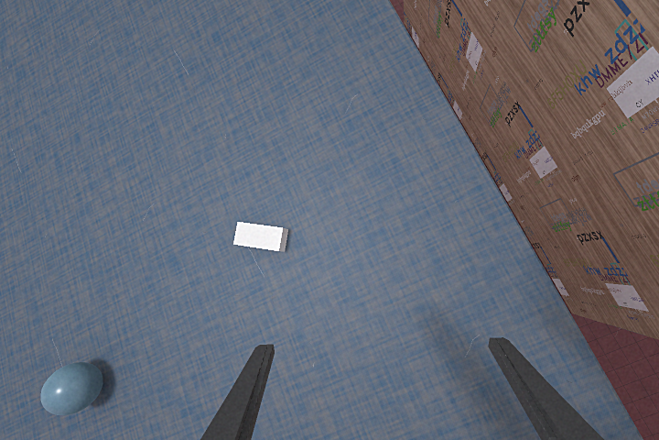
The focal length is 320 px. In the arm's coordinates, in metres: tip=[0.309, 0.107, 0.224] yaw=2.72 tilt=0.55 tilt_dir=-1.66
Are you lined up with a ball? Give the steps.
Ball: pixel (71, 389)
Spot straight below the gripper: (400, 298)
Offset right in the picture ≈ -0.282 m
Offset up in the picture ≈ -0.071 m
Picture right, in the arm's axes = (cos(yaw), sin(yaw)) = (cos(2.72), sin(2.72)) = (-0.912, 0.409)
Picture up, in the arm's axes = (-sin(yaw), cos(yaw)) = (-0.409, -0.912)
Move = offset right × picture right + offset up × picture up = -0.282 × (-0.912, 0.409) + (-0.071) × (-0.409, -0.912) = (0.286, -0.051) m
Target = tip + move = (0.309, 0.107) + (0.286, -0.051) = (0.595, 0.056) m
Distance to move = √(0.286² + (-0.051)²) = 0.291 m
Lined up (within 0.02 m)? 0.291 ≥ 0.02, so no
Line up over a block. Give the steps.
Block: pixel (261, 236)
Spot straight below the gripper: (400, 298)
Offset right in the picture ≈ -0.119 m
Offset up in the picture ≈ 0.055 m
Picture right, in the arm's axes = (cos(yaw), sin(yaw)) = (cos(2.72), sin(2.72)) = (-0.912, 0.409)
Picture up, in the arm's axes = (-sin(yaw), cos(yaw)) = (-0.409, -0.912)
Move = offset right × picture right + offset up × picture up = -0.119 × (-0.912, 0.409) + 0.055 × (-0.409, -0.912) = (0.086, -0.099) m
Target = tip + move = (0.309, 0.107) + (0.086, -0.099) = (0.395, 0.008) m
Distance to move = √(0.086² + (-0.099)²) = 0.131 m
Lined up to begin with (within 0.02 m)? 0.131 ≥ 0.02, so no
